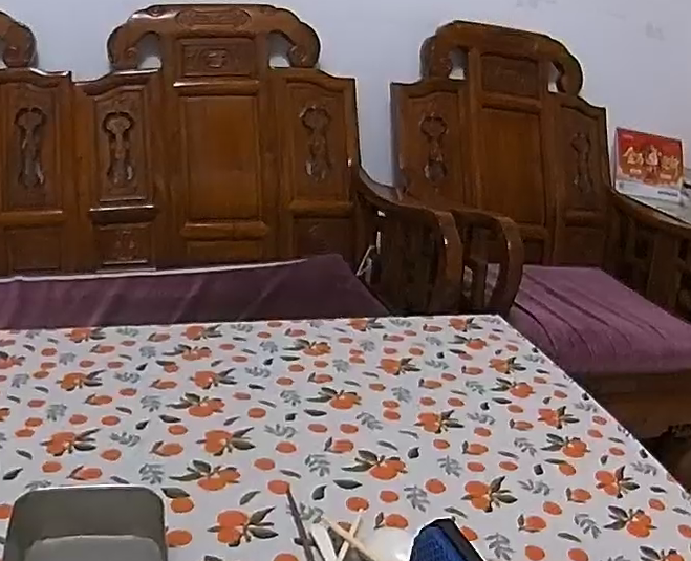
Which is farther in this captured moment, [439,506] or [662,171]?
[662,171]

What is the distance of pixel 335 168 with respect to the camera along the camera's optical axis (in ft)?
5.321

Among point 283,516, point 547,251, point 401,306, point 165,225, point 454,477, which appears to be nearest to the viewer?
point 283,516

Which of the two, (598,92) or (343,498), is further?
(598,92)

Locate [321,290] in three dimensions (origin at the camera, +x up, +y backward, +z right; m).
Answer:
(-0.023, -1.420, -0.053)

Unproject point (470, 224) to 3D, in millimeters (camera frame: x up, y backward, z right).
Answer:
(112, -1282, 254)

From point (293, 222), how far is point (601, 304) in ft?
2.569

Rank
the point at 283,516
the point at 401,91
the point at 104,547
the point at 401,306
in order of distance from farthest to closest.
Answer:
1. the point at 401,91
2. the point at 401,306
3. the point at 283,516
4. the point at 104,547

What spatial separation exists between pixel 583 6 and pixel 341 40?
0.804 m

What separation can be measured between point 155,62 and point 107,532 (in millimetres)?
1285

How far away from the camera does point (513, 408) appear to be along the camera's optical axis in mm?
788

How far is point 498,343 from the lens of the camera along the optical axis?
38.43 inches

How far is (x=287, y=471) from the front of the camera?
0.620 metres

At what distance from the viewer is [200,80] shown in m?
1.512

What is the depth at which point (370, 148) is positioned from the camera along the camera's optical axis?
1.713 m

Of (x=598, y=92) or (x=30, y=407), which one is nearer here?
(x=30, y=407)

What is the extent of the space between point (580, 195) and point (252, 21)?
3.385 feet

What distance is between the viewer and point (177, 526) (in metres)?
0.518

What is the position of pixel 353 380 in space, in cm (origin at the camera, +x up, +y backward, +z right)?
(-12.5, -81.8, 1.2)

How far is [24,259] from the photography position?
1.416m

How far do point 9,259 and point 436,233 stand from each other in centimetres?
99.9

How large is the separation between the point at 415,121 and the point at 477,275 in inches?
22.28

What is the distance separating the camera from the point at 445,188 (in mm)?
1719
